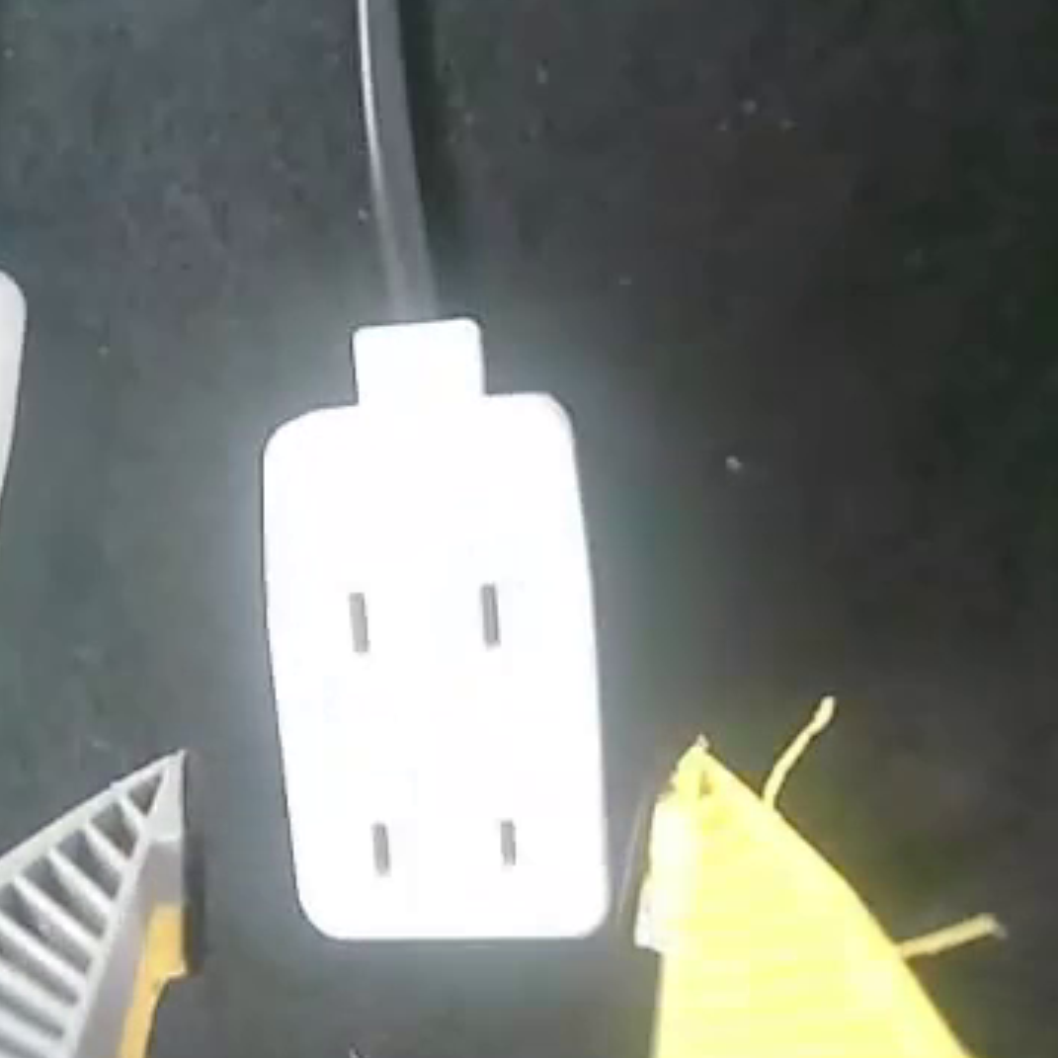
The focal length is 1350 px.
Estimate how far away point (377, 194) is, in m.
0.128
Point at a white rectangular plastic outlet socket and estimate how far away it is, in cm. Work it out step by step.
Pixel: (434, 632)
Edge pixels: (268, 644), (594, 622)
Span in pixels = sqrt((594 - 268)^2 + (644 - 622)^2) = 327 px
True span: about 2.7 cm
Depth = focal length * true span / span in pixels = 1350 * 2.7 / 327 = 11.1 cm
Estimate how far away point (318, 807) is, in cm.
11.6
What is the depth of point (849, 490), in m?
0.126
